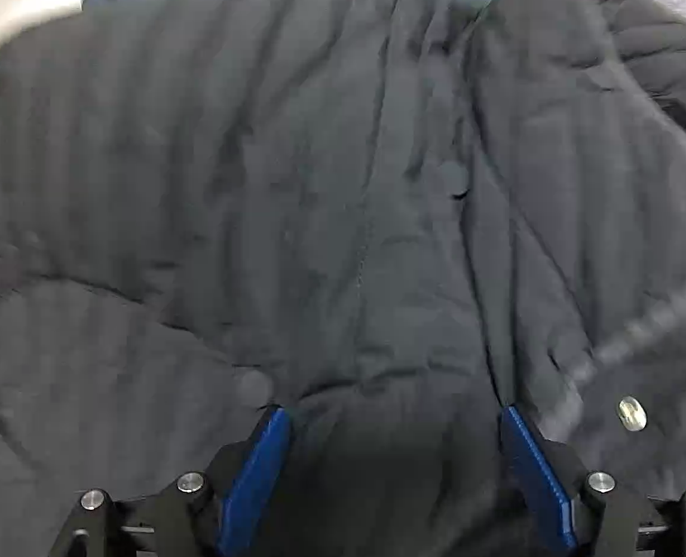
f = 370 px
### Depth to the surface at [352, 316], please.
0.141 m

### What's the camera's distance to the surface at [338, 507]?
0.115 m

### Tell me how far it is between the surface at [338, 507] and the surface at [352, 316].
0.073 m

### From the camera's point of view, is the surface at [558, 468] or the surface at [303, 490] farther away?
the surface at [303, 490]

### What depth would a depth sensor at the camera report for the surface at [210, 440]?
0.129 m

### What's the camera's distance to the surface at [370, 337]?
0.138 m

